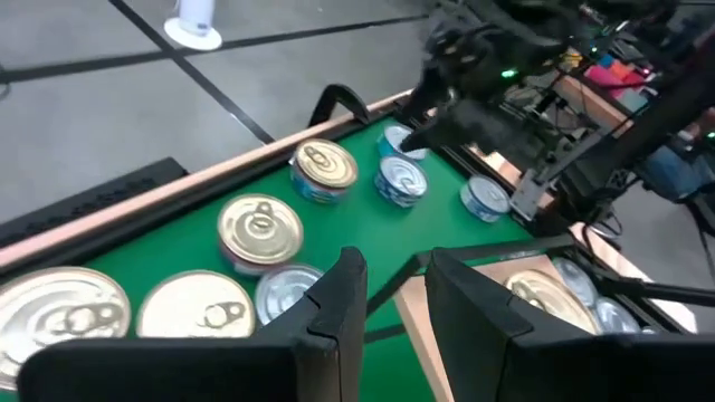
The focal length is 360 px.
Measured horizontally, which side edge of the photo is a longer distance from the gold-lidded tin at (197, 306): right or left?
right

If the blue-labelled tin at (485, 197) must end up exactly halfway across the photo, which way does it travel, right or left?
left

